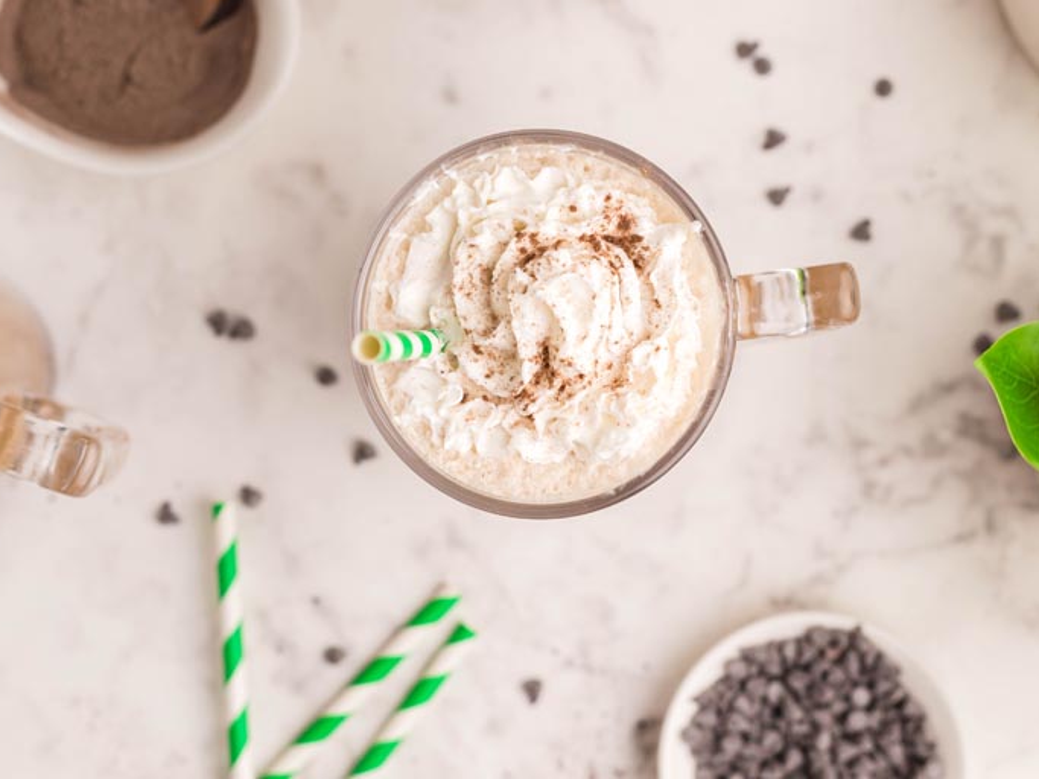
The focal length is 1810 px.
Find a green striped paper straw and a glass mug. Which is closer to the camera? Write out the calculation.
Green striped paper straw: at (397, 344), depth ≈ 39.1 cm
Glass mug: at (737, 317), depth ≈ 43.9 cm
Compare the depths: 39.1 < 43.9
Answer: green striped paper straw
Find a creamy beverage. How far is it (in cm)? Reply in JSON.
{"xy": [548, 321], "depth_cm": 41.0}
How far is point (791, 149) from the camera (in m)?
0.506
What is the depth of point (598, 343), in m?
0.412
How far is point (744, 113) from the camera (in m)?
0.506
